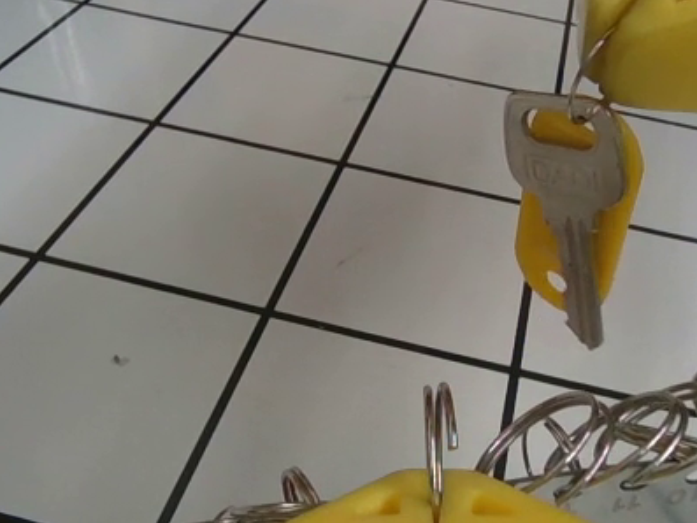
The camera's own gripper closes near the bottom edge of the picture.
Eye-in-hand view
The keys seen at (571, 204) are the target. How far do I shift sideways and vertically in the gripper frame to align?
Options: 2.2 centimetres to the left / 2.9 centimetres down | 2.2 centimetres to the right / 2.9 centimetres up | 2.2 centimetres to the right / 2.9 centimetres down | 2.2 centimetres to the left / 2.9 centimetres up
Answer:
2.2 centimetres to the right / 2.9 centimetres up
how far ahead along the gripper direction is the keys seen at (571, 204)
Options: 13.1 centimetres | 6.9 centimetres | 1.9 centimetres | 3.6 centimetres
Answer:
3.6 centimetres
